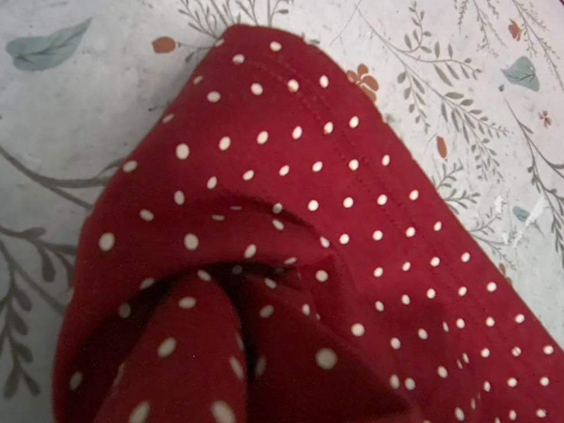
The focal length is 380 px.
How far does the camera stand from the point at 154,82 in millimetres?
117

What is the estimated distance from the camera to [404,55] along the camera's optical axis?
0.185 meters

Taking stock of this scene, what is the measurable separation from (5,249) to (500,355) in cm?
18.2

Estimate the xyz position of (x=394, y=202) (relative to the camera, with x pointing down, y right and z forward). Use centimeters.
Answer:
(-0.3, 3.9, 14.8)

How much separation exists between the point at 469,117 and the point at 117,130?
166 millimetres

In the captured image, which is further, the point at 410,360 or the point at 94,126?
the point at 410,360

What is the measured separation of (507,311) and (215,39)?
15.3 centimetres

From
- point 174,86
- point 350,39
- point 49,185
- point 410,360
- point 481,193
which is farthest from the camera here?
point 481,193

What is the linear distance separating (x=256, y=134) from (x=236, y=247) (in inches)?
1.32

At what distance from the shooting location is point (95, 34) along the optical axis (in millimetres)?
109

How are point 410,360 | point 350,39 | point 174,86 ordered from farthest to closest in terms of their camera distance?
point 350,39
point 410,360
point 174,86

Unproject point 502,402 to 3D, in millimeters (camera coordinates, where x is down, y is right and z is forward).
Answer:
(71, 85, 168)

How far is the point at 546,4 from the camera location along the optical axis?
26.7 centimetres

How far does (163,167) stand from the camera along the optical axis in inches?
3.77

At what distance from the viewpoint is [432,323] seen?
0.501 ft

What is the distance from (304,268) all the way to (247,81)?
0.055 m

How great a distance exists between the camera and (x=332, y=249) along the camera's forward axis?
131 millimetres

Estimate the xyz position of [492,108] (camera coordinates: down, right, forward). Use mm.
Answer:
(-48, 103, 214)

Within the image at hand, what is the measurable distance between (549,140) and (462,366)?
14.3 cm

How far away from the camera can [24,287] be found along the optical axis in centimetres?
8.7

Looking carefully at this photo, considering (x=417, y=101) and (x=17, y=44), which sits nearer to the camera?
(x=17, y=44)

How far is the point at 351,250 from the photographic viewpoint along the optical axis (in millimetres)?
138

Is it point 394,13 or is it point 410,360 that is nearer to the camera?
point 410,360
